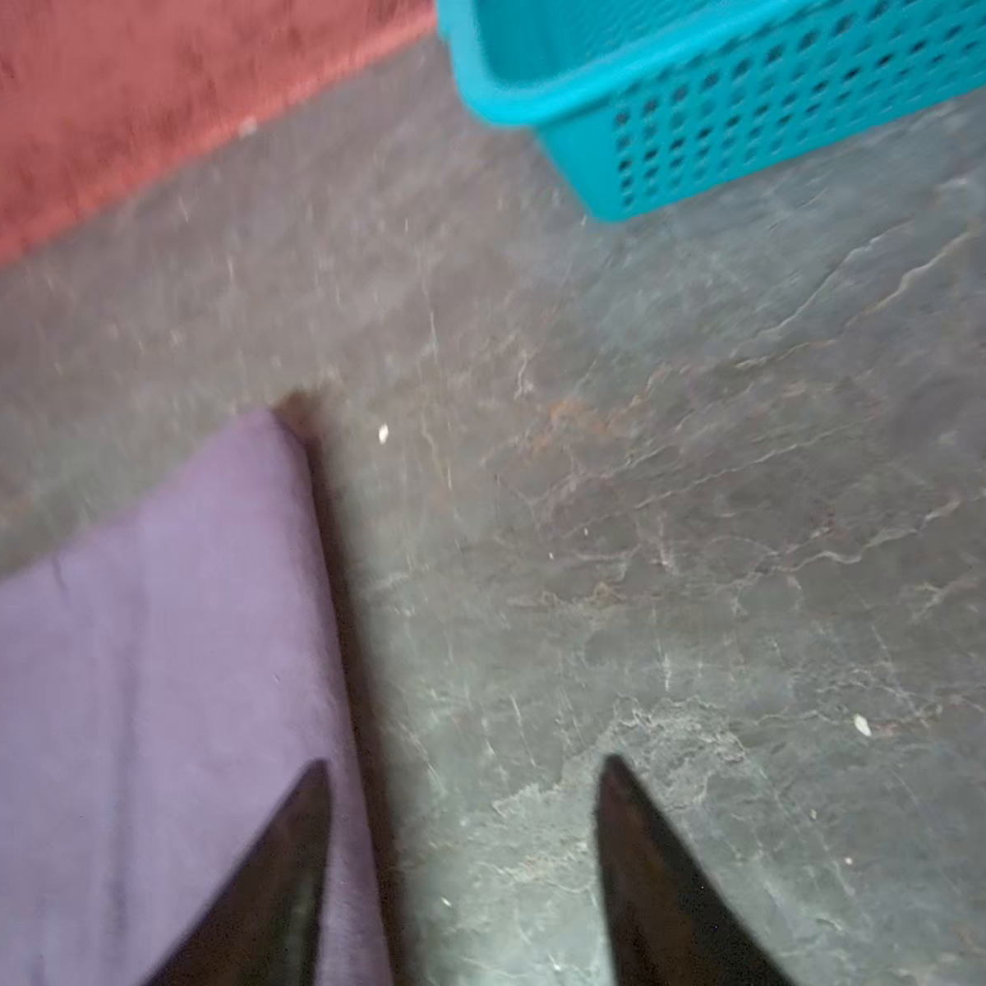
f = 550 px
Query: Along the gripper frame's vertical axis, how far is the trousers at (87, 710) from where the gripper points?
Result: 6.1 inches down
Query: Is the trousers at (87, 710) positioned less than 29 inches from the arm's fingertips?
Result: Yes
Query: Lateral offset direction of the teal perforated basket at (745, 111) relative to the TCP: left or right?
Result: Right
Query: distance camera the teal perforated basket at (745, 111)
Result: 8.6 inches
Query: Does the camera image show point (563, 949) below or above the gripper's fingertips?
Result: Below
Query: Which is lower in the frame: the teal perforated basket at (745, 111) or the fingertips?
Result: The fingertips
